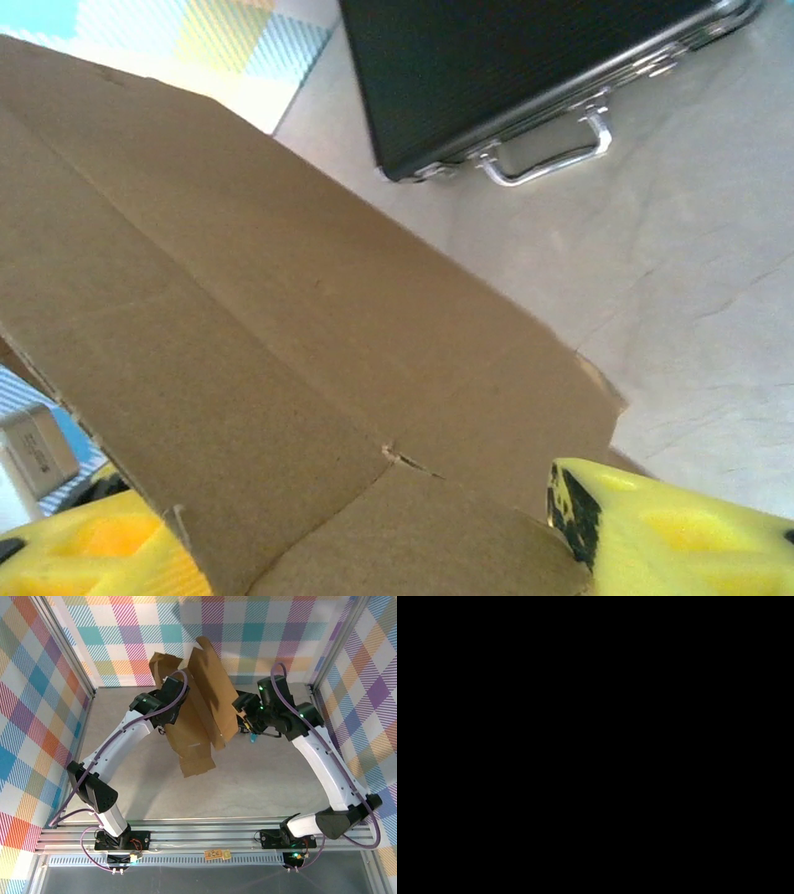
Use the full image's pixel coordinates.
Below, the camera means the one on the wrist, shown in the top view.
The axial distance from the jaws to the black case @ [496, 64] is 33 centimeters.
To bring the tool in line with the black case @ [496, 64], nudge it right.
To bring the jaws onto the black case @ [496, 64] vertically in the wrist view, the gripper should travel 7 centimeters up.
